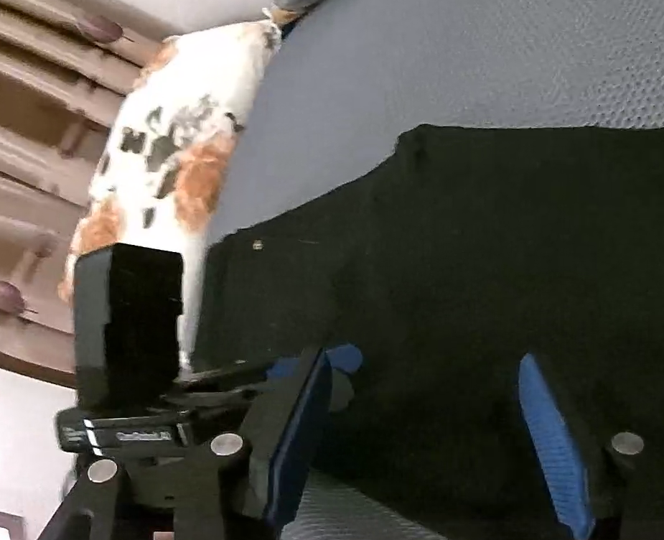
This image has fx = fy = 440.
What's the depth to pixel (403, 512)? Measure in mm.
224 mm.
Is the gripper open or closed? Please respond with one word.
Open
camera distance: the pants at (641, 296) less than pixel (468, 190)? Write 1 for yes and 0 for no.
1
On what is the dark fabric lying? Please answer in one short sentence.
The dark fabric is lying on a grey, textured surface.
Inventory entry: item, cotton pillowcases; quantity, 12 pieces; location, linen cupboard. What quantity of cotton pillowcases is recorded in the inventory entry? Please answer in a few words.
12 pieces
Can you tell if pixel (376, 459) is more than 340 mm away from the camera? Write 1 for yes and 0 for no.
0
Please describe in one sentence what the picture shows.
A gripper with blue-padded fingers is positioned over a dark piece of clothing or fabric on a grey surface, with a floral-patterned pillow and wooden spindles in the background.
